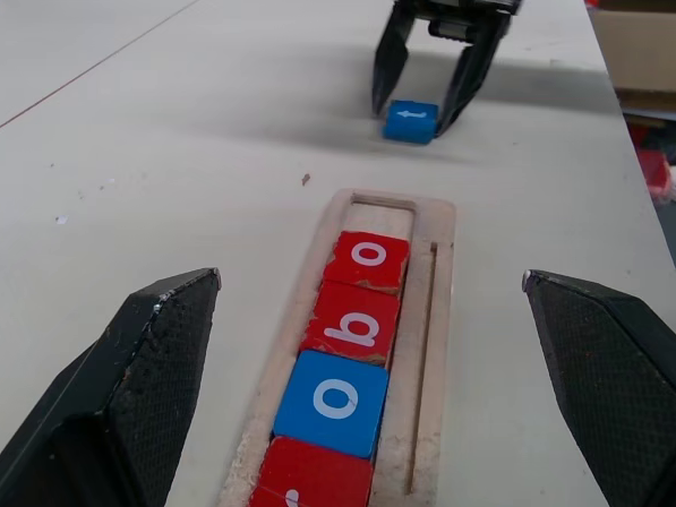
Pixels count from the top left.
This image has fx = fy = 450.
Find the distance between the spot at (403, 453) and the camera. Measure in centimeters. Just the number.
13.5
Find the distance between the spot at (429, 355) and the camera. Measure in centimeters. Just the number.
16.0
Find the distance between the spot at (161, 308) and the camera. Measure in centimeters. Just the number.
7.4
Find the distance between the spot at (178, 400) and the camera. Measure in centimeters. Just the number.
7.9
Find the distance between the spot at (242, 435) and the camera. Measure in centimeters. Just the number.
13.9
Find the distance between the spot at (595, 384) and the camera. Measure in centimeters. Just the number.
7.6
